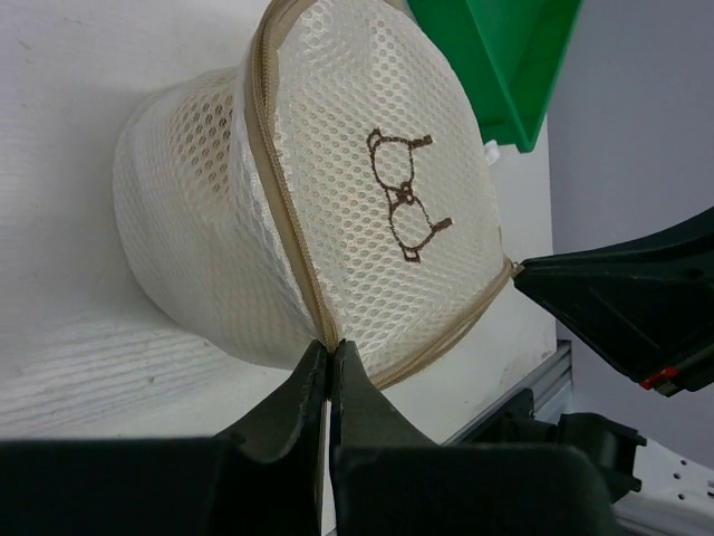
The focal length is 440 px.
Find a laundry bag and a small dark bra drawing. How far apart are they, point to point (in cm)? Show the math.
Laundry bag: at (304, 189), depth ≈ 14.7 cm
Small dark bra drawing: at (399, 194), depth ≈ 17.9 cm
Difference in the image plane ≈ 3.5 cm
Depth difference = 17.9 − 14.7 = 3.2 cm
Distance = √(difference in the image plane² + depth difference²) = √(3.5² + 3.2²) = 4.7 cm
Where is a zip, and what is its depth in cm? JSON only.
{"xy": [261, 61], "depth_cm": 13.2}
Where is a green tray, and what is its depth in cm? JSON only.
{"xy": [504, 47], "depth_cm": 56.5}
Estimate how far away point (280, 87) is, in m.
0.141
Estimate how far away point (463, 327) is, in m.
0.205
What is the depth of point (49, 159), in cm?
20.4
